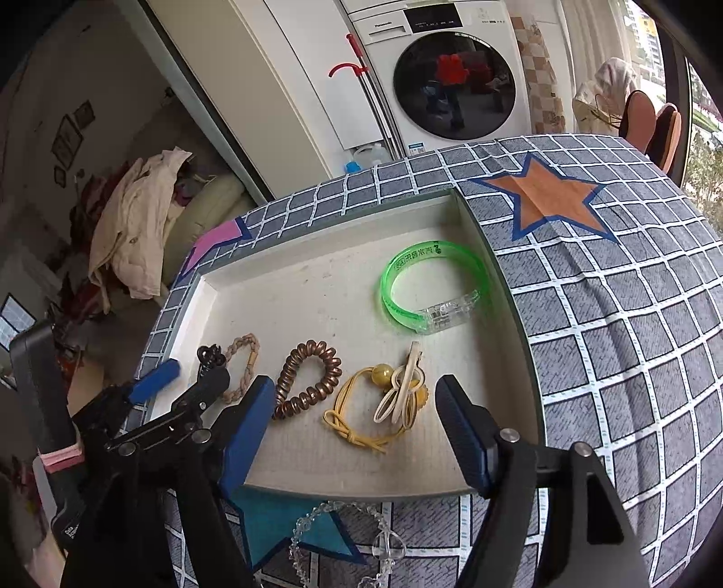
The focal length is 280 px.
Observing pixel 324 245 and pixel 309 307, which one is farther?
pixel 324 245

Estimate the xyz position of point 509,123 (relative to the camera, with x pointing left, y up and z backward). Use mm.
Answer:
(-647, 769, -828)

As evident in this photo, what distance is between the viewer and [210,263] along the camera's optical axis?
1.221 ft

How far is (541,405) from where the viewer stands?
0.10 m

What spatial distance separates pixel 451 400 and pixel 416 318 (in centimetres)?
7.7

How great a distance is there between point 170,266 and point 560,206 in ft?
3.54

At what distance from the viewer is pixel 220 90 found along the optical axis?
2.089 ft

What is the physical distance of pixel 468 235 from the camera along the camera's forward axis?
196 mm

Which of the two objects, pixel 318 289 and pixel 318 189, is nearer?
pixel 318 289

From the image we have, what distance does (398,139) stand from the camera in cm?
96.4

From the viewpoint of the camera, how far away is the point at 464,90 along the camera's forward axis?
2.491 feet

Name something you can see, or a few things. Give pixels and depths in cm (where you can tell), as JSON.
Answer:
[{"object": "clear bead bracelet", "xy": [344, 538]}, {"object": "green plastic bangle", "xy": [434, 285]}, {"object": "shallow white tray", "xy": [316, 290], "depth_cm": 23.8}, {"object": "copper coil hair tie", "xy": [307, 380]}]

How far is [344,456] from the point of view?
14.8cm

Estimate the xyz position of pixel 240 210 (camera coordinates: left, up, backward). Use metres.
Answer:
(0.456, 0.396, -1.000)

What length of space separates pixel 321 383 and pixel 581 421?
0.16 metres

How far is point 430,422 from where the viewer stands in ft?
0.47

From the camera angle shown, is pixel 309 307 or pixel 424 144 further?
pixel 424 144

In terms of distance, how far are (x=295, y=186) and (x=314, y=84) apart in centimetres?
47.3
